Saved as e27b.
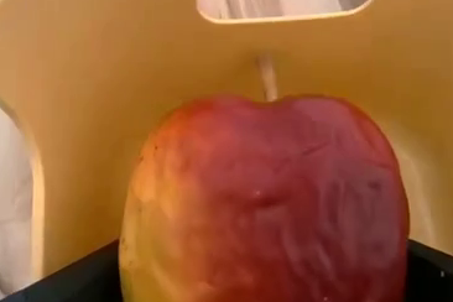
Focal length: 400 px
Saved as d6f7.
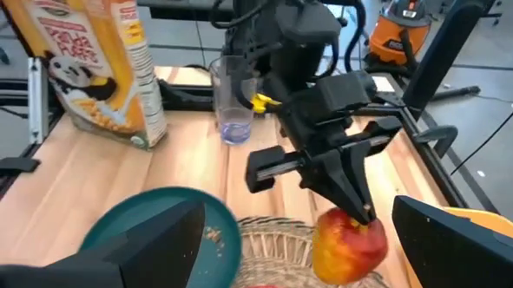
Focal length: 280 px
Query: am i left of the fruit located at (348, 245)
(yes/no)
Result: Yes.
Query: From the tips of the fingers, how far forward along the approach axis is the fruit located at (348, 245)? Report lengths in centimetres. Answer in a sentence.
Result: The along-axis distance from the fingertips to the fruit located at (348, 245) works out to 12.2 cm.
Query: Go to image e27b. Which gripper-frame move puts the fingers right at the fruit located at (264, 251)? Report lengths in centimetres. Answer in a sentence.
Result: To bring the fingertips to the fruit located at (264, 251), the gripper must move 0.4 cm left, 1.8 cm up and 3.0 cm back.
